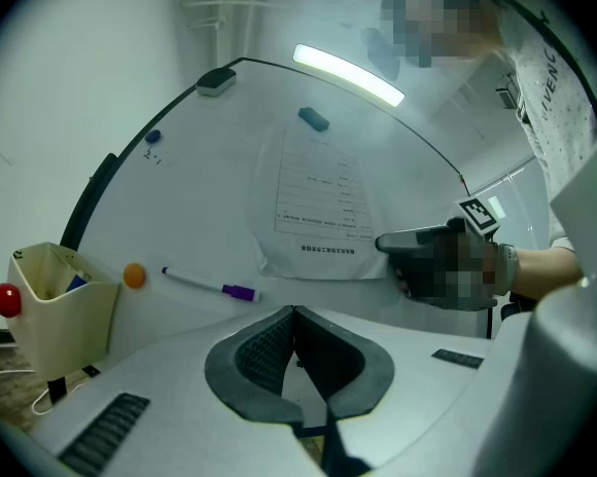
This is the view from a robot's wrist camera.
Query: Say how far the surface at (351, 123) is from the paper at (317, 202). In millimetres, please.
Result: 298
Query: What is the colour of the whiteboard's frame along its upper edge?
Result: The frame along the upper edge of the whiteboard is black.
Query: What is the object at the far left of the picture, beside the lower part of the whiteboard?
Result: It is an open-topped container holding some items.
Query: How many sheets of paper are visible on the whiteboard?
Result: There is one sheet of paper visible on the whiteboard.
